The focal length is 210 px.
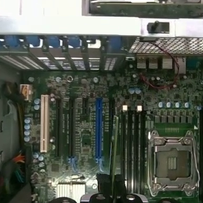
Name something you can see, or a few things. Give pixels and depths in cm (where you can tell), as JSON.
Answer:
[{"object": "ram", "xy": [114, 144]}, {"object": "socket", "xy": [172, 159], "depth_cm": 32.3}]

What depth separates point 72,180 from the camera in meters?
0.319

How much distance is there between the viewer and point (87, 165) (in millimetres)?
322

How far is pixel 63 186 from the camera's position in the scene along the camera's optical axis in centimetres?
31.5

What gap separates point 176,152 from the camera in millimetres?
324

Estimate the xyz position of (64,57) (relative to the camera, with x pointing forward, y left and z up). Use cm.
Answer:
(23.9, 4.2, 5.1)

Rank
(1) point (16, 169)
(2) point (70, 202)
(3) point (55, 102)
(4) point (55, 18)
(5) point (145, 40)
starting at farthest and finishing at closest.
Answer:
(3) point (55, 102), (1) point (16, 169), (5) point (145, 40), (4) point (55, 18), (2) point (70, 202)

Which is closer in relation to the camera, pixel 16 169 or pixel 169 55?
pixel 16 169

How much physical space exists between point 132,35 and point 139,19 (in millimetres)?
14

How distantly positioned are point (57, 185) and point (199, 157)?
0.224 metres

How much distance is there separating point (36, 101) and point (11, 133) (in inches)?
2.33

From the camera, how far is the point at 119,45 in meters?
0.212

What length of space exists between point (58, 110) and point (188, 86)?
8.18 inches

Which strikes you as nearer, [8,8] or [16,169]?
[16,169]

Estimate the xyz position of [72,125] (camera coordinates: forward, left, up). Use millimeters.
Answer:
(317, 44, -37)

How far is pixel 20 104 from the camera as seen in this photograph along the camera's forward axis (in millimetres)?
309

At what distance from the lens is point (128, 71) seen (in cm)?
32.8

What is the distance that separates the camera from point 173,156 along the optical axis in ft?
1.061
